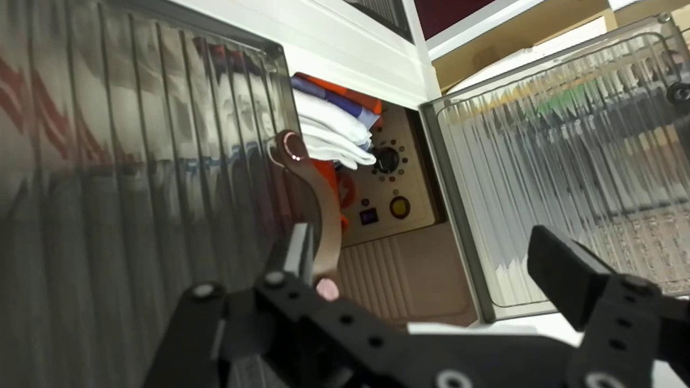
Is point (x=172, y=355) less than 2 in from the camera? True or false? false
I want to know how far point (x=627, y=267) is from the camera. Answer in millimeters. Its depth is about 303 mm.
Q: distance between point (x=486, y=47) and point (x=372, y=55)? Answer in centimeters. 69.3 cm
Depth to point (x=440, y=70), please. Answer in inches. Close to 37.8 in.
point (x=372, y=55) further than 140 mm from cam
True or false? true
